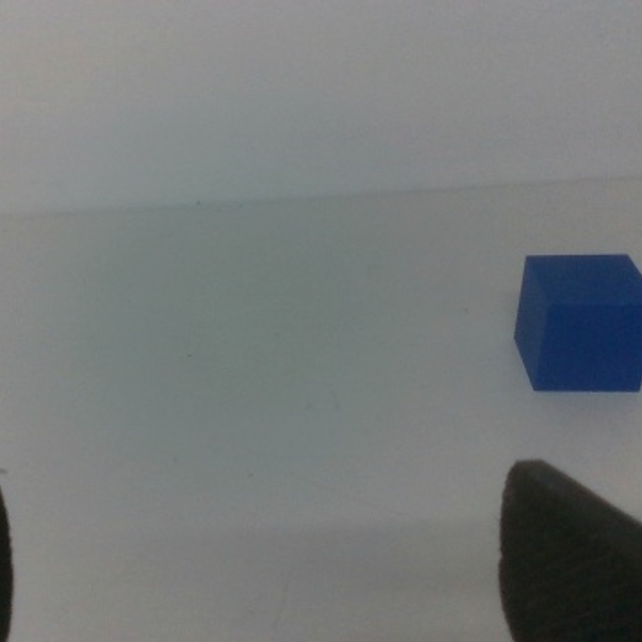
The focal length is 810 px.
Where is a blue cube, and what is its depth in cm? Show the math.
Pixel: (591, 304)
Edge pixels: (587, 255), (587, 389)
Size in the image = 389 - 255 = 134 px
True size ~ 6.8 cm
Distance from the camera = focal length * true size / size in the image = 810 * 6.8 / 134 = 41.1 cm
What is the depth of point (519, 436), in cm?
38.3
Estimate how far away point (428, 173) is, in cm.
62.5
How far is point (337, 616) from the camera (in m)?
0.307
